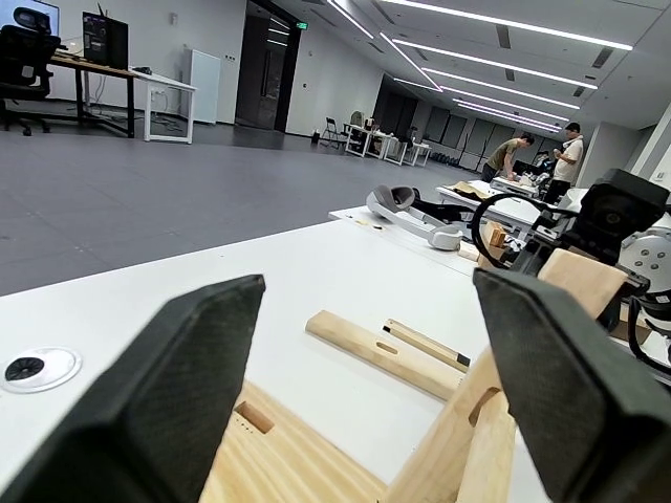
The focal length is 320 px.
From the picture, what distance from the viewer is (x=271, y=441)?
0.836 feet

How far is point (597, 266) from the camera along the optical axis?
0.596 ft

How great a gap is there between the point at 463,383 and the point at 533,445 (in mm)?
156

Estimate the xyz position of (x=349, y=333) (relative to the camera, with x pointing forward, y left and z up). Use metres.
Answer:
(0.412, 0.004, -0.086)

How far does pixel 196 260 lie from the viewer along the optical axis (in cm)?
49.7

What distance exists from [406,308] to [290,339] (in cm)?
23.2

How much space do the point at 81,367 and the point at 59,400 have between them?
1.49 inches

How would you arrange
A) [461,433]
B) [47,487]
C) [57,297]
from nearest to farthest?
1. [47,487]
2. [461,433]
3. [57,297]

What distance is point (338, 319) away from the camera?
1.415 ft

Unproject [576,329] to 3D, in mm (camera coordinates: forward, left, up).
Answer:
(59, -41, -11)

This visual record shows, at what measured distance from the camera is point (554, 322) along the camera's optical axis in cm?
6.1

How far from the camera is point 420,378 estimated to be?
0.38m

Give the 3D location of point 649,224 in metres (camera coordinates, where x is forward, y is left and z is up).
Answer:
(0.206, -0.194, 0.028)

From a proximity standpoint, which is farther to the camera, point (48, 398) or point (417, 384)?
point (417, 384)

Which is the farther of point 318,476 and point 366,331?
point 366,331

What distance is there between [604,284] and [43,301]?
0.51 meters

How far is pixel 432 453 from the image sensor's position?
0.717 ft

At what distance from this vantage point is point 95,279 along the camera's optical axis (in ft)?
1.29

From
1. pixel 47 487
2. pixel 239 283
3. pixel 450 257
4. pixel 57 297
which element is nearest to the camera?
pixel 47 487

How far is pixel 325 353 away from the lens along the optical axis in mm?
396

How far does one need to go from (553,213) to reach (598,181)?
6.1 cm

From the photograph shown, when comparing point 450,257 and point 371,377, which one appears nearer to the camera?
point 371,377

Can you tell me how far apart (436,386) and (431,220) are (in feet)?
2.26
